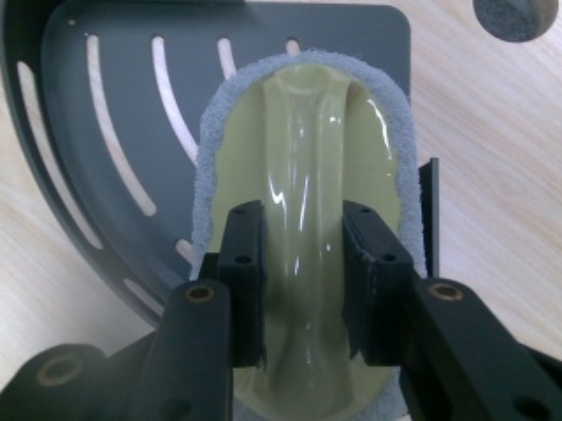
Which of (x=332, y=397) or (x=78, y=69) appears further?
(x=78, y=69)

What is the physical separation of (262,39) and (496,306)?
20.3cm

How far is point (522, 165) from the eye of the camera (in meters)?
0.222

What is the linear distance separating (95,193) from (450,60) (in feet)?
0.725

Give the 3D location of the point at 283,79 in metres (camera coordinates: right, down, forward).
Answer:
(0.001, -0.033, 0.096)

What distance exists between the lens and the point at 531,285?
218mm

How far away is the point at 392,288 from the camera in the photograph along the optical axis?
0.252 ft

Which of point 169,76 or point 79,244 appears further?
point 169,76

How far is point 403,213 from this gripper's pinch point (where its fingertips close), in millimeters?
34

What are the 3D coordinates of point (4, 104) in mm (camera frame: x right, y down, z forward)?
(-169, -65, 224)

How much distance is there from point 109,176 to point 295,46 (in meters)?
0.134

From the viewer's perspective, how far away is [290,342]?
89 millimetres

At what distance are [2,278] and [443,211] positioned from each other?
0.258 m

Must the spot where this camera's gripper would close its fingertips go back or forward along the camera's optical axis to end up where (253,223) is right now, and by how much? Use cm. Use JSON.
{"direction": "back", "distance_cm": 2.4}

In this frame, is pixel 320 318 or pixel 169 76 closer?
pixel 320 318

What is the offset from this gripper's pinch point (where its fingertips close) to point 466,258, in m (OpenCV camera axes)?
(0.100, 0.021, 0.106)

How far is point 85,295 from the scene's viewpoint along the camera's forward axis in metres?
0.215

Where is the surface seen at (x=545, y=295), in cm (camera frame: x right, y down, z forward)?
(14.7, 4.8, 21.8)

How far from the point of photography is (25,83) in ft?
0.712

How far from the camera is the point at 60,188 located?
21.9 centimetres

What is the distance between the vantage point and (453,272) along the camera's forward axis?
0.716 ft

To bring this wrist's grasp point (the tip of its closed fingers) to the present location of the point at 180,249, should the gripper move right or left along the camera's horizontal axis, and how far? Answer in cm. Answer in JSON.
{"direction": "left", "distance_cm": 6.2}

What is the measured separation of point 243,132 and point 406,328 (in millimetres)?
68

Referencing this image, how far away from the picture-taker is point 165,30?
226mm

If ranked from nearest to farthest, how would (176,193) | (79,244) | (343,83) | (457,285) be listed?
(457,285) < (343,83) < (79,244) < (176,193)

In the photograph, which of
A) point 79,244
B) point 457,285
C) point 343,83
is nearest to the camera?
point 457,285
